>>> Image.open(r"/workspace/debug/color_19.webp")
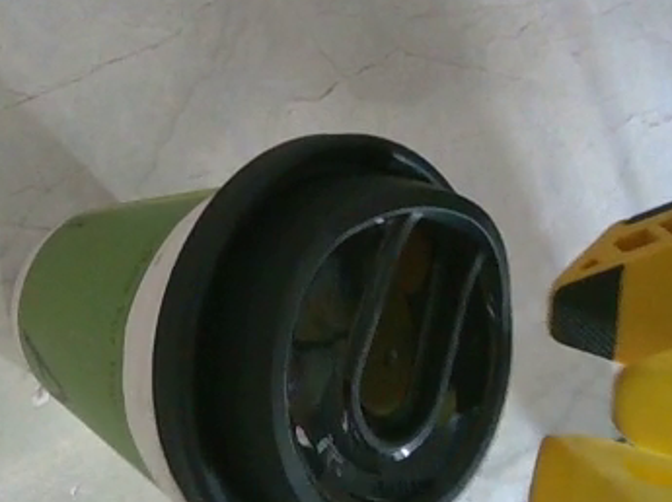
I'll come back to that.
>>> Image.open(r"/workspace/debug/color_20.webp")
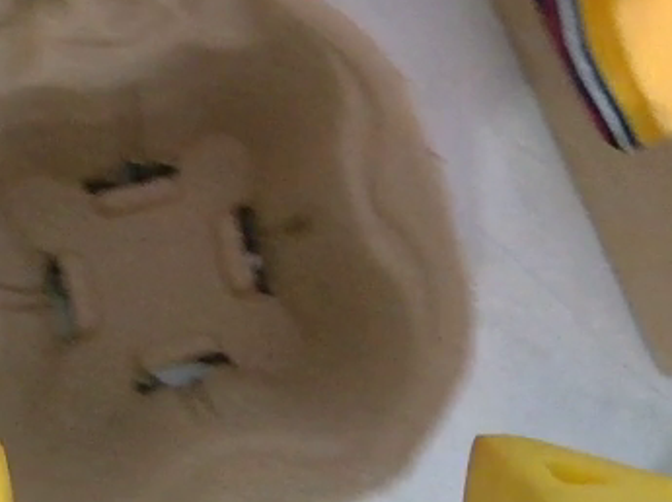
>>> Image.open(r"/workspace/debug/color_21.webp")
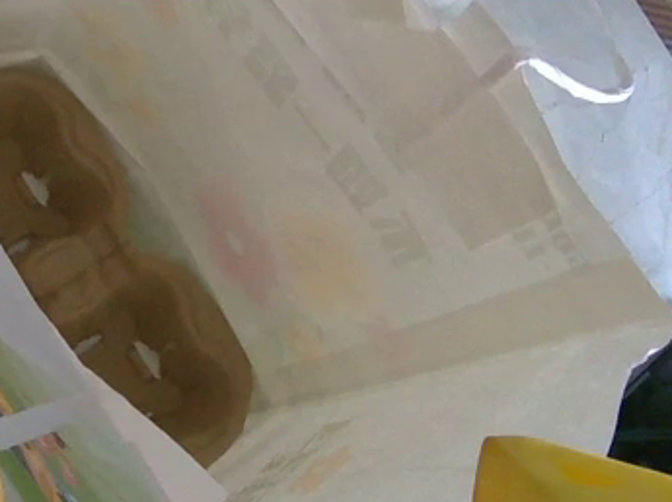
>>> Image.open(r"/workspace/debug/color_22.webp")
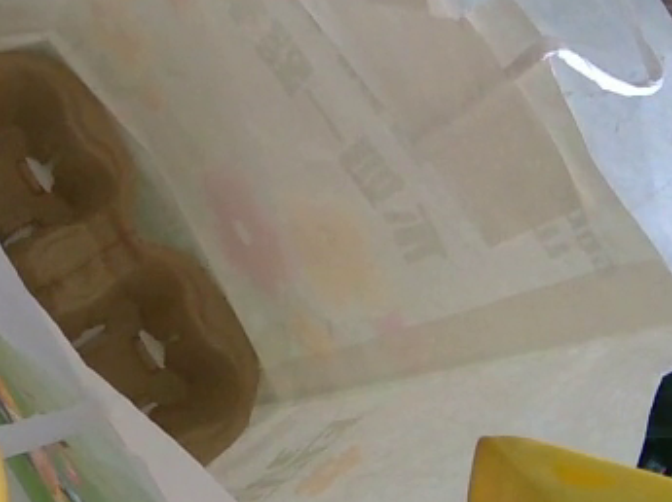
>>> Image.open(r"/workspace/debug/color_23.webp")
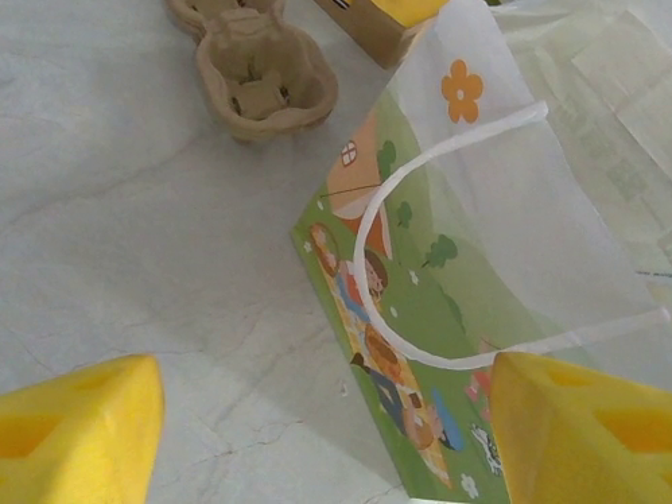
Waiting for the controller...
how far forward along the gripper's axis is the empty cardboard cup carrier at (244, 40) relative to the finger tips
38.1 cm.
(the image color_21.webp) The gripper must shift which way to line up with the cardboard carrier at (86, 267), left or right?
Left, judging by the image.
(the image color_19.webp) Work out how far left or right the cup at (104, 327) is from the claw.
2.8 cm left.
